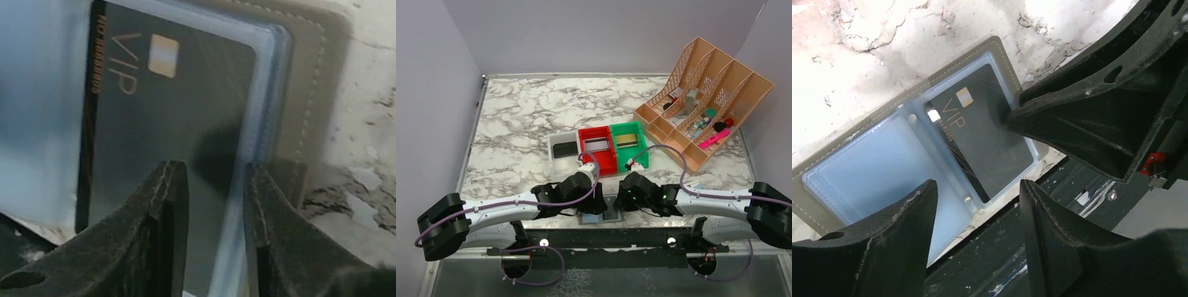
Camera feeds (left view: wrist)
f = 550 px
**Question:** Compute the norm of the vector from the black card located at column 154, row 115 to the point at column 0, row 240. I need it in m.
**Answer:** Around 0.120 meters.

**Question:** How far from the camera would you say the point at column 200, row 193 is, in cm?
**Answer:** Roughly 16.7 centimeters from the viewpoint.

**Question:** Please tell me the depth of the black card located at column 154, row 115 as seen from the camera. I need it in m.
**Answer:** Estimated at 0.164 meters.

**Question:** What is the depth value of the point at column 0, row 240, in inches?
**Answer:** 9.7 inches, roughly.

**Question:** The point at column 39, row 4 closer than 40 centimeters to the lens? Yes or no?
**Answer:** Yes.

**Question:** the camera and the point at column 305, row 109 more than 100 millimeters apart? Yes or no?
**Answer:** Yes.

